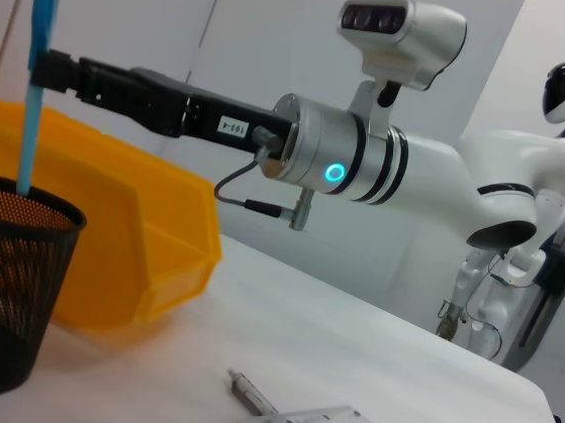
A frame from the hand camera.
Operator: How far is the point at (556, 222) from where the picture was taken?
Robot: Around 5.8 ft.
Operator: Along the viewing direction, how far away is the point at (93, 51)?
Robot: Around 2.2 ft.
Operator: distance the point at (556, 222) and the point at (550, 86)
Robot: Around 1.6 ft.
